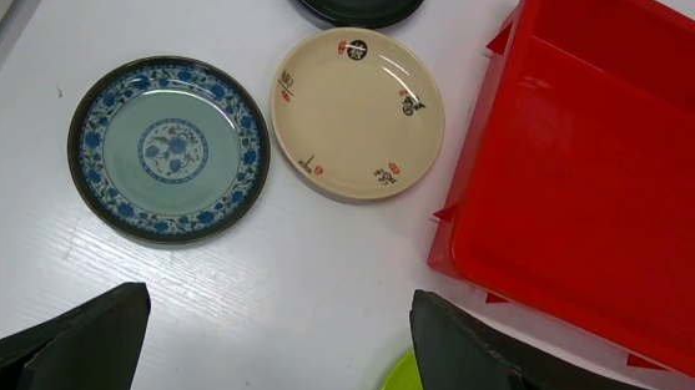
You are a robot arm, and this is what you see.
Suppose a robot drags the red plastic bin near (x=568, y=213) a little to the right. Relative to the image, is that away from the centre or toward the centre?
Away from the centre
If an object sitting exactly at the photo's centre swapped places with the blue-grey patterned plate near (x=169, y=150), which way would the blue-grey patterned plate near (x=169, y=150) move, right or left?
Right
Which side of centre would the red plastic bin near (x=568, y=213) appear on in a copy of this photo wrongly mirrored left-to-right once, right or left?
Left
